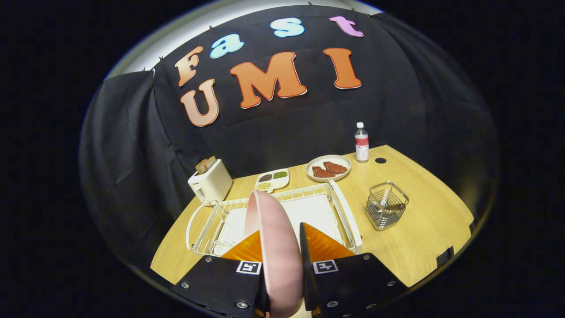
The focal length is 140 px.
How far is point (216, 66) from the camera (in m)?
0.54
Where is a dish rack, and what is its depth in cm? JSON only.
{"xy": [314, 204], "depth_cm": 42.0}
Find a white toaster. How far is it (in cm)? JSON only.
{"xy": [210, 183], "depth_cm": 51.6}
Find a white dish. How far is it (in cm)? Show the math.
Position in the image: (338, 159)
Endpoints: (305, 170), (351, 165)
Apparent span = √((351 - 305)² + (170 - 165)²) = 46 px
Real span ≈ 20.0 cm
Distance from the camera = focal length × real span / apparent span = 140 × 20.0 / 46 = 60.9 cm
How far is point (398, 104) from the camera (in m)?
0.57
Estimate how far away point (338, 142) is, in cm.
73.3
